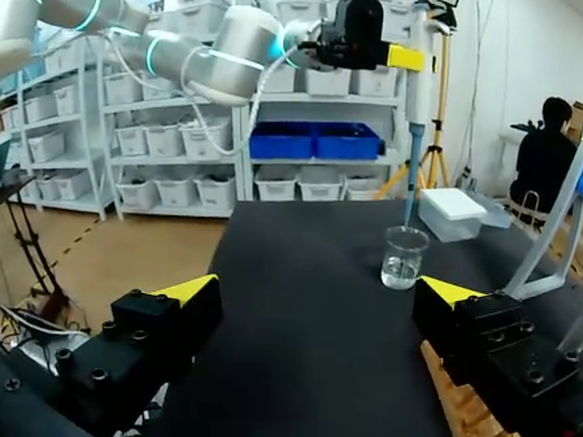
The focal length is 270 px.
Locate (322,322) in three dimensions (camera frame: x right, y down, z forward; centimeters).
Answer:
(3.9, 14.1, 35.0)

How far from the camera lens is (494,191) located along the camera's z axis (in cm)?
237.4

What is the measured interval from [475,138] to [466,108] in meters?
0.331

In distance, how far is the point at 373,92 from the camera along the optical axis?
61.39 inches

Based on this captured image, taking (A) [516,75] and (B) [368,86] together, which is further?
(A) [516,75]

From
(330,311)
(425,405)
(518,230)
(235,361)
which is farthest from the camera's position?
(518,230)

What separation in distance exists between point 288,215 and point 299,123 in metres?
1.703

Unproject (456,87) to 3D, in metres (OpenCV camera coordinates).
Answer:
(1.462, -1.142, 1.913)

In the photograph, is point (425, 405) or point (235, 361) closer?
point (425, 405)

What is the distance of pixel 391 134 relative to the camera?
216.3 cm

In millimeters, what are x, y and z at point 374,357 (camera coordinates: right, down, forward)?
(95, 172, 291)

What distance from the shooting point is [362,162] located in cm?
173.7

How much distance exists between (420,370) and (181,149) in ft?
6.413

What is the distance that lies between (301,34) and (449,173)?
2.460m

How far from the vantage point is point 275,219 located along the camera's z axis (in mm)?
601

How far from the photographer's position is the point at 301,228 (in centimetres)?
56.5

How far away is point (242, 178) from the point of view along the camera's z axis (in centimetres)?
186.9

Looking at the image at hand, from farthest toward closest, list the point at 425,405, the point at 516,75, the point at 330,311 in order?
the point at 516,75 > the point at 330,311 > the point at 425,405

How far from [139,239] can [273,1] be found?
2128mm

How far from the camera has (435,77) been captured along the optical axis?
6.152 ft

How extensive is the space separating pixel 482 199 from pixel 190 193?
6.362 feet

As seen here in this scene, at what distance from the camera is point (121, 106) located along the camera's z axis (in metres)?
1.631

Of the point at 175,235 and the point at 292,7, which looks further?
the point at 175,235
